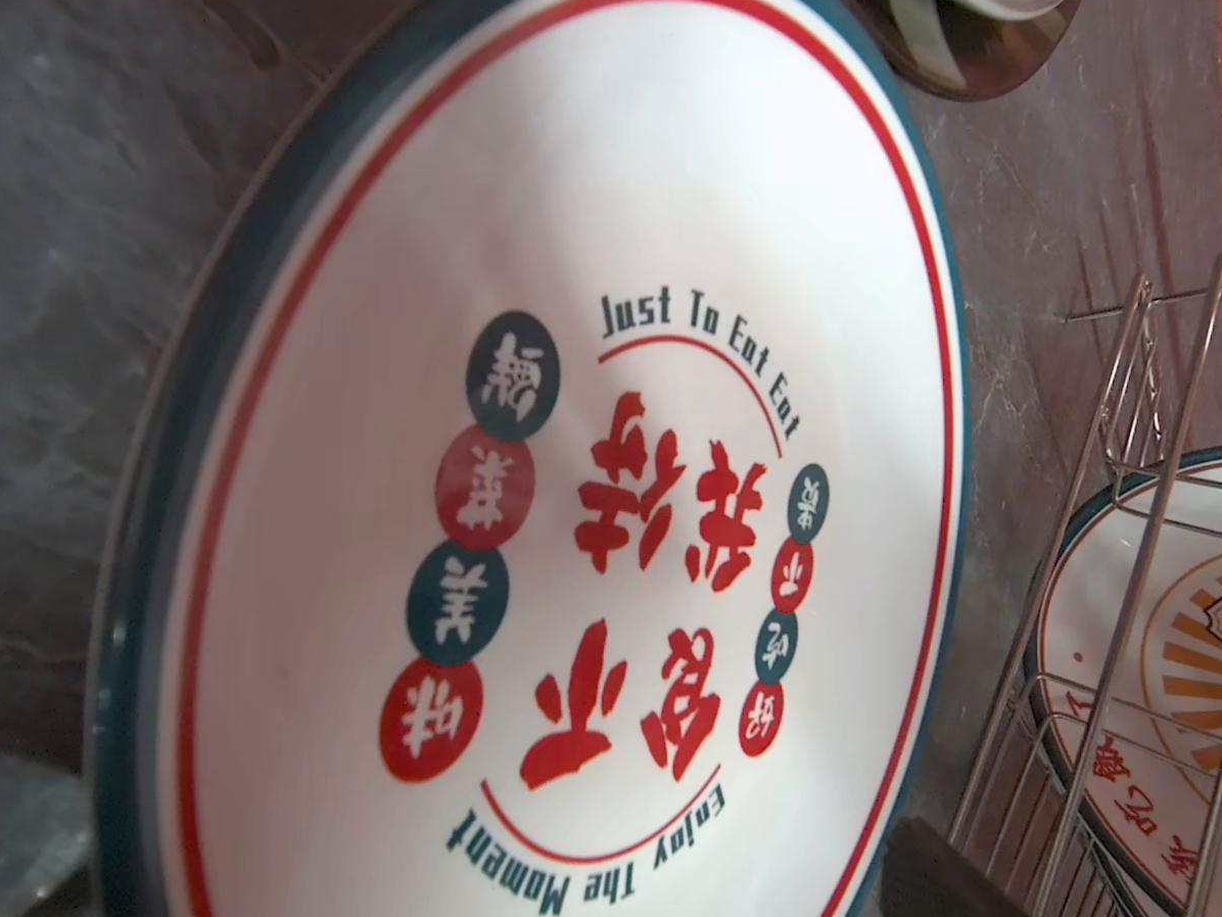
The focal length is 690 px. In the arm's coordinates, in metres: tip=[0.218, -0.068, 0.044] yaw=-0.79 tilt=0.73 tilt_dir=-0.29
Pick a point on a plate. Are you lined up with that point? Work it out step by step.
Plate: pixel (505, 733)
Where the gripper would land if it went straight down: (465, 784)
Gap right in the picture ≈ 0.008 m
Gap up in the picture ≈ 0.005 m
Picture right, in the arm's axes = (cos(yaw), sin(yaw)) = (cos(-0.79), sin(-0.79)) = (0.704, -0.710)
Picture up, in the arm's axes = (-sin(yaw), cos(yaw)) = (0.710, 0.704)
Move = gap right * picture right + gap up * picture up = 0.008 * (0.704, -0.710) + 0.005 * (0.710, 0.704) = (0.009, -0.002) m
Target = tip + move = (0.218, -0.068) + (0.009, -0.002) = (0.227, -0.070) m
Distance to move = sqrt(0.009^2 + (-0.002)^2) = 0.009 m
Lined up (within 0.02 m)? 0.009 < 0.02, so yes
